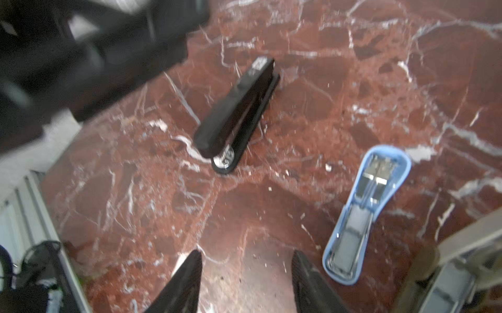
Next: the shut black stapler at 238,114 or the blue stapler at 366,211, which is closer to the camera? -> The blue stapler
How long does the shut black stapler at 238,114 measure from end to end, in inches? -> Around 5.5 in
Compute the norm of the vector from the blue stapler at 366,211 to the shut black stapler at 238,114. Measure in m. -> Around 0.150 m
